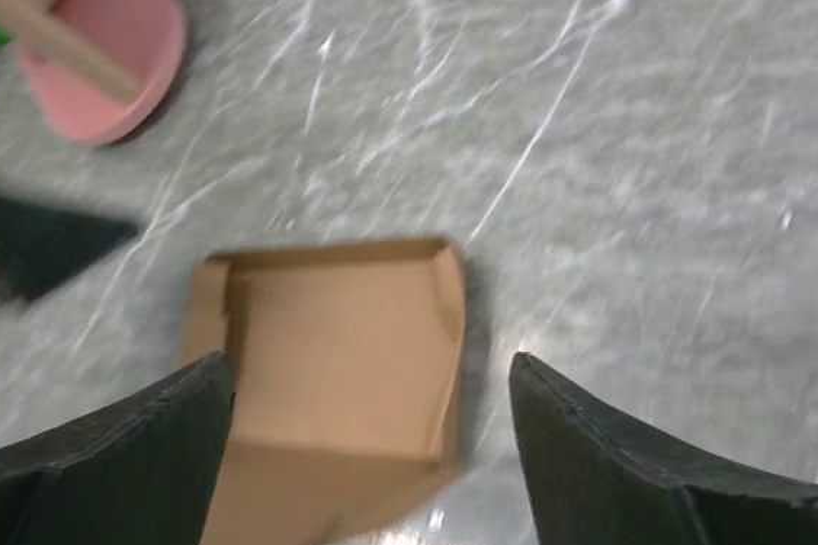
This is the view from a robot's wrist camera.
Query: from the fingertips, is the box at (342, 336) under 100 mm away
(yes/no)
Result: no
